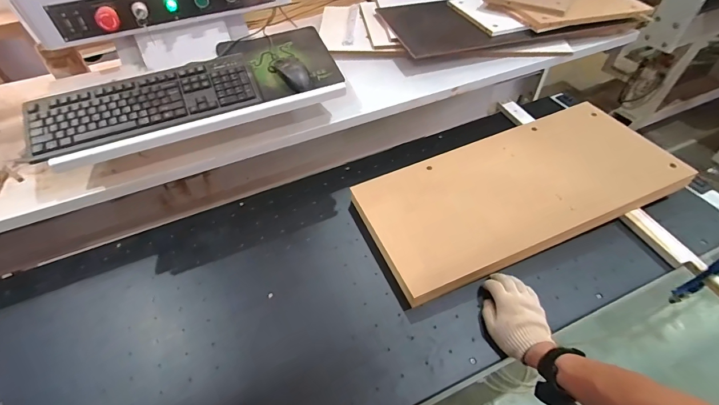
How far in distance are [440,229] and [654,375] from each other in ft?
5.12

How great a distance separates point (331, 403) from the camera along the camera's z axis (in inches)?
23.82

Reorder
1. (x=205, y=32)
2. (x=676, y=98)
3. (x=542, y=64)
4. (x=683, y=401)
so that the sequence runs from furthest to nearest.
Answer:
1. (x=676, y=98)
2. (x=542, y=64)
3. (x=205, y=32)
4. (x=683, y=401)

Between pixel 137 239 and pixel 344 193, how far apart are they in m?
0.51

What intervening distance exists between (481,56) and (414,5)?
0.983 ft

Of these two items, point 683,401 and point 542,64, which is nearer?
point 683,401

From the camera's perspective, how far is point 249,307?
707 mm

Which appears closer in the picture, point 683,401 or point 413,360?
point 683,401

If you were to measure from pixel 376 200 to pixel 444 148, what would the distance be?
12.91 inches

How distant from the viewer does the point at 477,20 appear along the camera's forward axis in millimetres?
1059

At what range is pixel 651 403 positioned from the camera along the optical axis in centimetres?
39.4

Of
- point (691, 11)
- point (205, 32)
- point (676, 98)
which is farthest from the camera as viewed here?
point (676, 98)

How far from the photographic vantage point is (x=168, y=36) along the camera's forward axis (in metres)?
0.77

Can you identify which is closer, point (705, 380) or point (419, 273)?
point (419, 273)

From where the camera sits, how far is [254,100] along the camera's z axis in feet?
2.42

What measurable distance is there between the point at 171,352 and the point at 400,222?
52.7 centimetres

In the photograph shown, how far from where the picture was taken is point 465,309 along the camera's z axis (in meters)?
0.69

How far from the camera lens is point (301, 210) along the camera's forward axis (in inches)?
33.53

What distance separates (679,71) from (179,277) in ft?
8.35

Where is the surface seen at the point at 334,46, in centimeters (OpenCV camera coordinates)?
(-7.4, -45.0, 101.2)

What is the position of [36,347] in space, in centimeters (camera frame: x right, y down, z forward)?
(-63.8, 28.6, 66.4)

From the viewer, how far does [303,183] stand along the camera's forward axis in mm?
921

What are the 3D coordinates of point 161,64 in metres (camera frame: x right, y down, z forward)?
(-0.457, -0.316, 0.790)
